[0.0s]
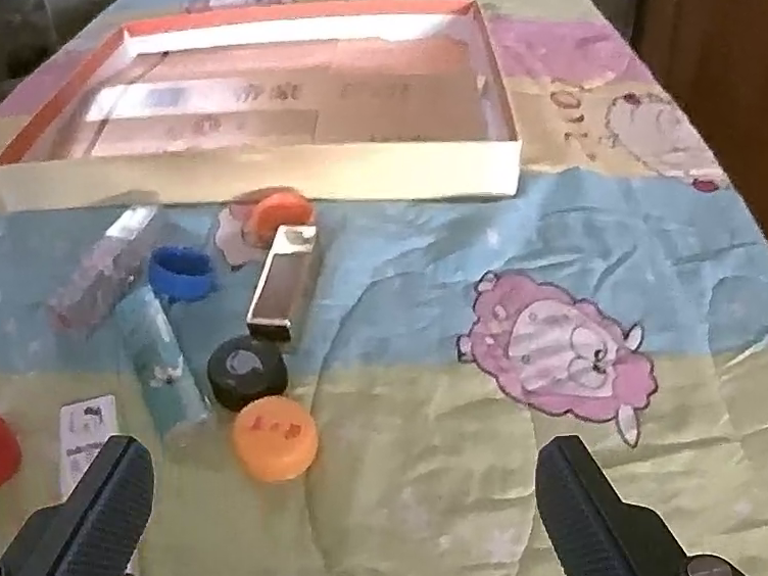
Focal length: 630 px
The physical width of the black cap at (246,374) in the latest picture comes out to thirty millimetres.
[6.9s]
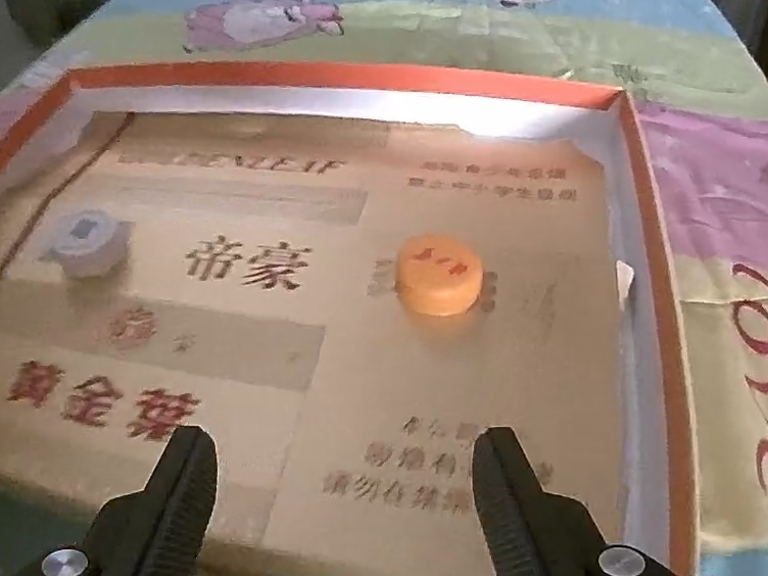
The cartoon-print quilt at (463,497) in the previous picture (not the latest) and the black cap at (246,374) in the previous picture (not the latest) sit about ninety millimetres from each other.
